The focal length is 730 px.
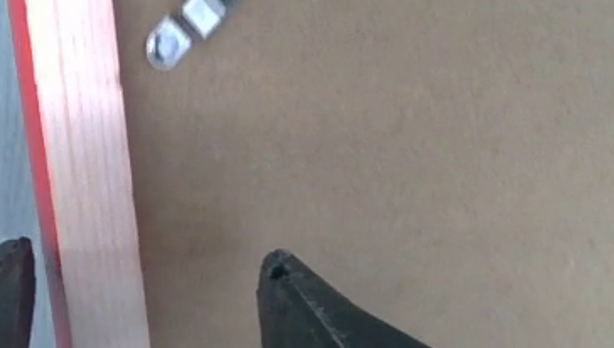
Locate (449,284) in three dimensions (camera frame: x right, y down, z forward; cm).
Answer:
(3.3, 2.6, 18.5)

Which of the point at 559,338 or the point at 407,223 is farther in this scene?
the point at 559,338

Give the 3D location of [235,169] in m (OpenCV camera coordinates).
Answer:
(-0.016, -0.001, 0.158)

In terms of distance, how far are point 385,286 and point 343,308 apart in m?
0.072

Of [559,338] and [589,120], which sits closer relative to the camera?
[589,120]

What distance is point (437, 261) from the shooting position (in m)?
0.181

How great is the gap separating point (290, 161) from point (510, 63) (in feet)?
0.170

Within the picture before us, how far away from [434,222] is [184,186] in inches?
2.32

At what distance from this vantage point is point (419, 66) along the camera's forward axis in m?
0.163

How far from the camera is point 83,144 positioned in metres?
0.131

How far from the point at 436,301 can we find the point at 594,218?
41 mm

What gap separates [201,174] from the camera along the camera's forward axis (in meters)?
0.156

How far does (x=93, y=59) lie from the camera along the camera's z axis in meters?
0.129

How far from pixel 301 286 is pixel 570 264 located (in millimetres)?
94

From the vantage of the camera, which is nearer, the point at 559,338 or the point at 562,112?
the point at 562,112

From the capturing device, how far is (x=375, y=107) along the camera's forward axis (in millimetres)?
163

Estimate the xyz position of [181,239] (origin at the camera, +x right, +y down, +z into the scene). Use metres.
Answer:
(-0.028, 0.014, 0.160)

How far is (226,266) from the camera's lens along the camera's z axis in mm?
168

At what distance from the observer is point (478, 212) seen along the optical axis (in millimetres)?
178

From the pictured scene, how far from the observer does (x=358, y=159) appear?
165 millimetres

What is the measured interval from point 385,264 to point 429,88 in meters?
0.042
